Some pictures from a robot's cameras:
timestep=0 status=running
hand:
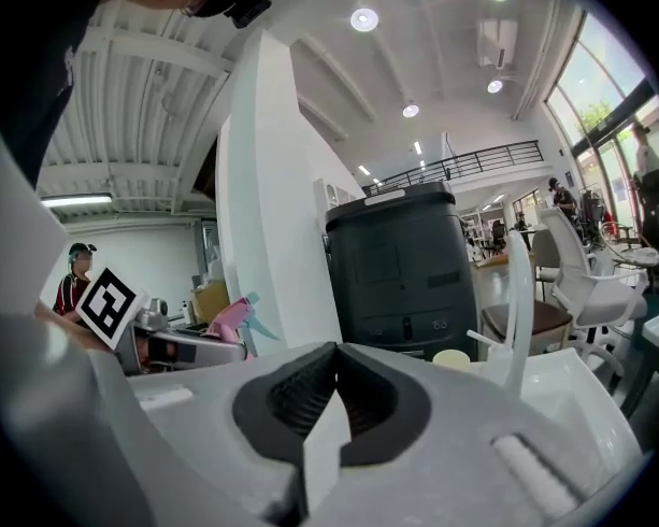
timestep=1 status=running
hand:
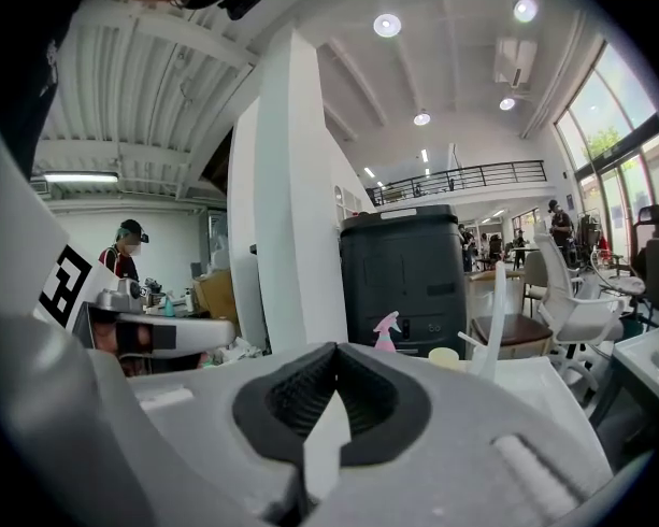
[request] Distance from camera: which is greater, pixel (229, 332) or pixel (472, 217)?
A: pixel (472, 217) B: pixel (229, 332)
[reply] A
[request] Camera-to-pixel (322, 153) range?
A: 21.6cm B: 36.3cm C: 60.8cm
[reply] C
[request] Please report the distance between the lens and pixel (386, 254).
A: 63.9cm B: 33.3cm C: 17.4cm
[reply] A
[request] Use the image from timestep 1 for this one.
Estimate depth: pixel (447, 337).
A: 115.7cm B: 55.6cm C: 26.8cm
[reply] B
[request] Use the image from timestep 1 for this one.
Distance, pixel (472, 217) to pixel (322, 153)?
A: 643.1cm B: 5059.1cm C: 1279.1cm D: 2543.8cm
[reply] A
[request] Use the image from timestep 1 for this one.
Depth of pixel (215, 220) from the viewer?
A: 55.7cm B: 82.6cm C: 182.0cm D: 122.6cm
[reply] C
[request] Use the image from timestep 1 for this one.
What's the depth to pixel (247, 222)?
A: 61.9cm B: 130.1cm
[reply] B
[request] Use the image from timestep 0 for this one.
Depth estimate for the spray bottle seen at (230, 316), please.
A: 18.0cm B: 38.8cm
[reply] A
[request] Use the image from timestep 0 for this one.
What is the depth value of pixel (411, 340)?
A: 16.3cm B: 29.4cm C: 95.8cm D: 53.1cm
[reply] D
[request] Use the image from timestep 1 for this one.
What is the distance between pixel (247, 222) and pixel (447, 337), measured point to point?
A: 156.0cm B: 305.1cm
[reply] A
